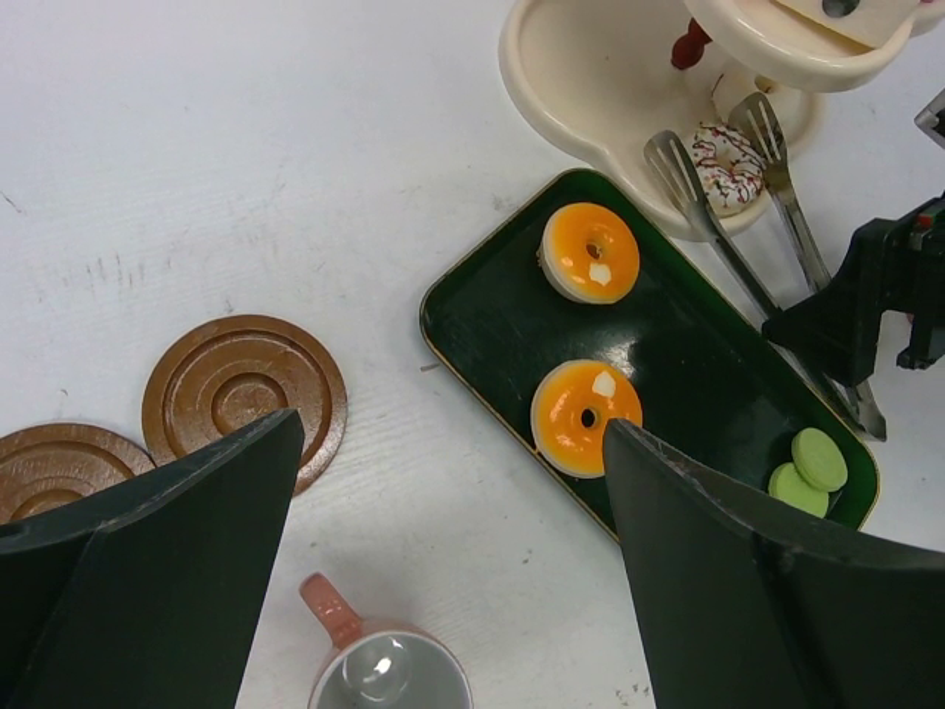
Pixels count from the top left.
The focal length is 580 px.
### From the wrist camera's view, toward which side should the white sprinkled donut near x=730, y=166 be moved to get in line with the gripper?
left

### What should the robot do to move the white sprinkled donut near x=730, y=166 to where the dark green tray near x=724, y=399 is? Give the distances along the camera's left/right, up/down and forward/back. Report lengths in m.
left 0.012 m; down 0.169 m; back 0.017 m

